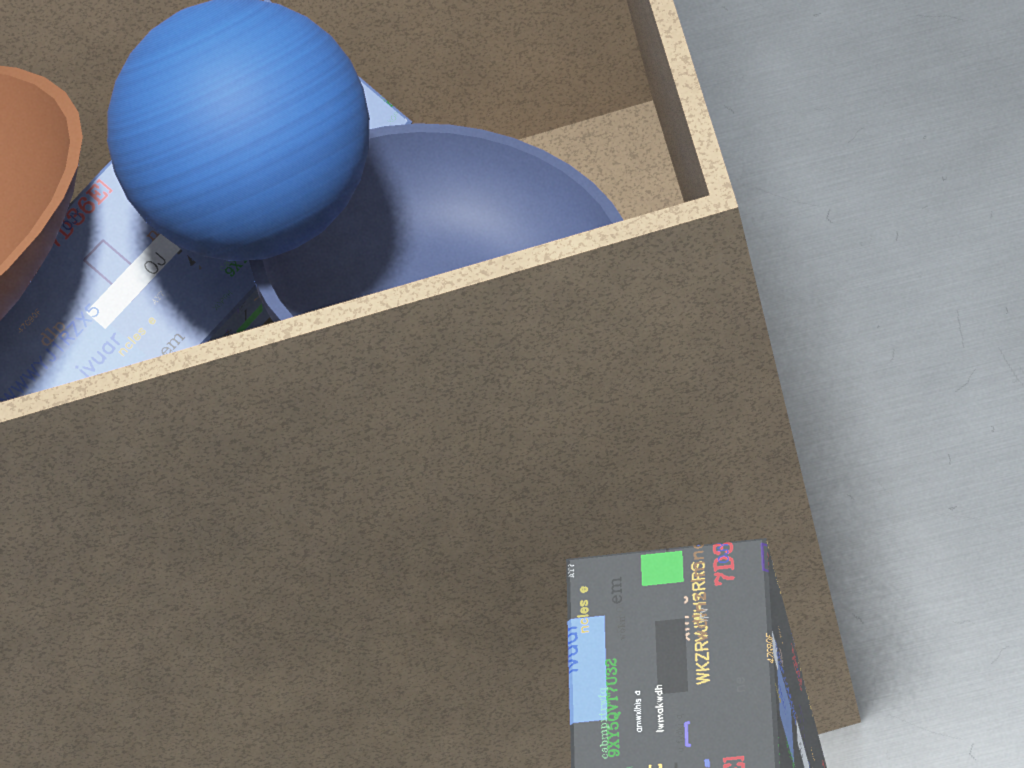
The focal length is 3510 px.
### Can you tell how far the ball at (238, 129) is from the camera?
73.2 cm

### Estimate depth: pixel (733, 707).
63.5 cm

### Along the viewing direction, how far away is pixel (592, 105)?
94.6 cm

### Estimate depth: pixel (172, 733).
77.8 cm

### depth of pixel (107, 687)
75.6 cm

### If I'm looking through this camera, how far away is pixel (270, 362)?
67.0 cm

### Give the depth of pixel (992, 525) relative to the camera.
86.6 cm

